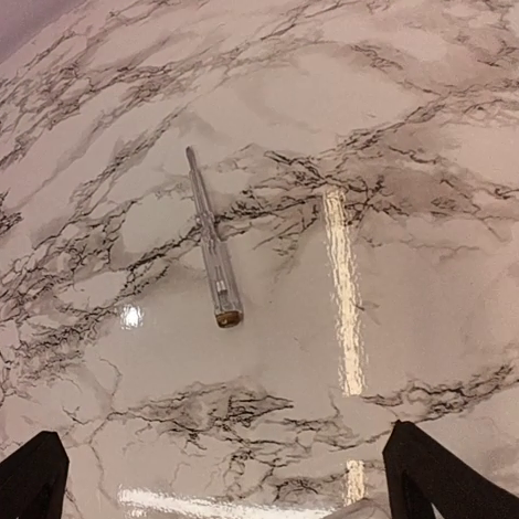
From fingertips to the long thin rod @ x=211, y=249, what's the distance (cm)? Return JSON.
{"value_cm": 15.2}
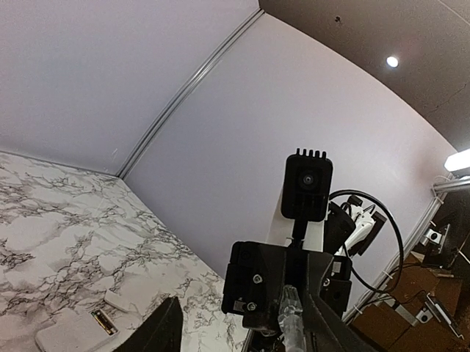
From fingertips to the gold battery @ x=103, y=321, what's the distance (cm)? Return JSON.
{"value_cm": 32.8}
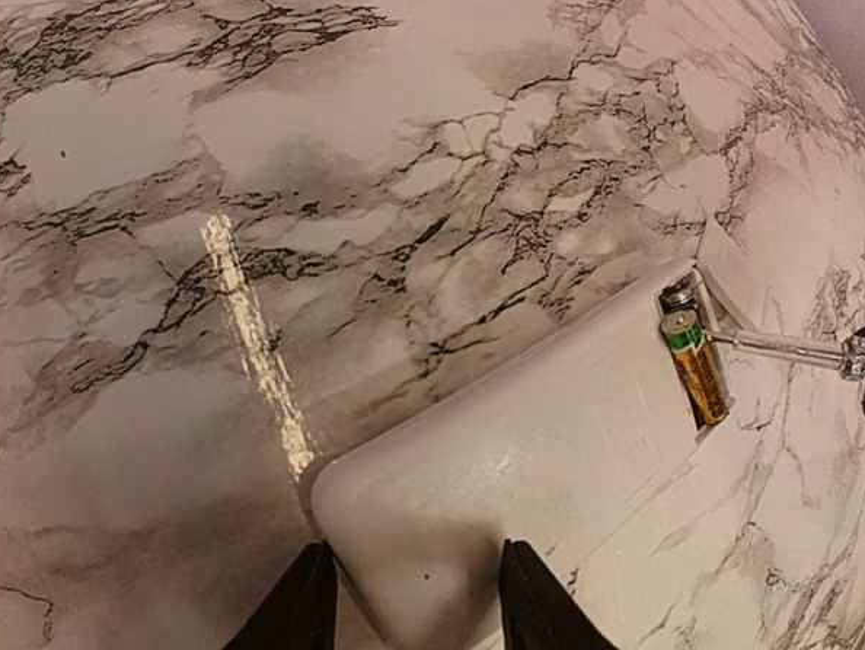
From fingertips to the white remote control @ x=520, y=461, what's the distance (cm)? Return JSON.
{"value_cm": 3.1}
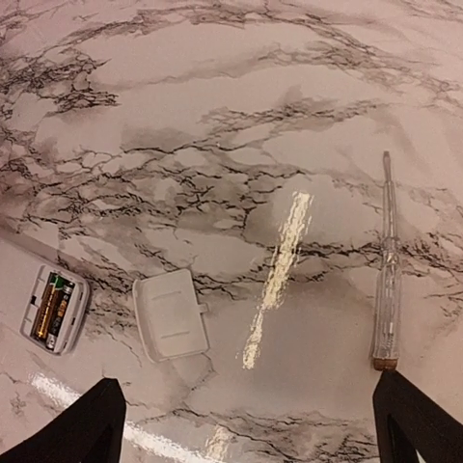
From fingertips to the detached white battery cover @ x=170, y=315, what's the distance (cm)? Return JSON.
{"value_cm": 9.8}
